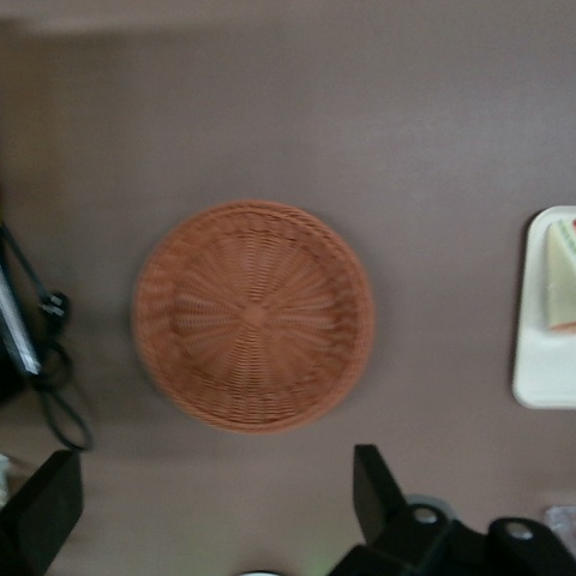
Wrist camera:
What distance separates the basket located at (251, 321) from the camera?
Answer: Roughly 614 mm.
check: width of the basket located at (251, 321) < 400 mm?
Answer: Yes.
